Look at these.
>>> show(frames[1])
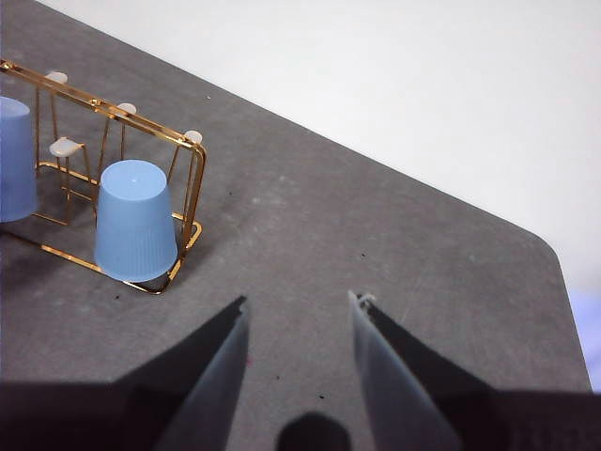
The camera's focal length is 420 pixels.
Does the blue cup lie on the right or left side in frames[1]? left
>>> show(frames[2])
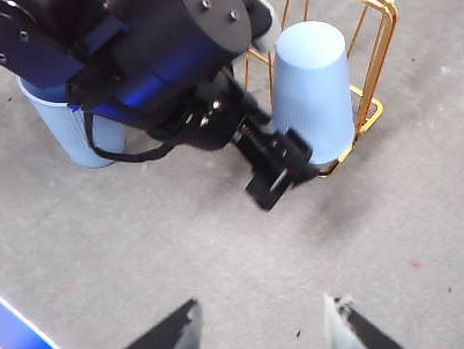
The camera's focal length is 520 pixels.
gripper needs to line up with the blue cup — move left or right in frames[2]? right
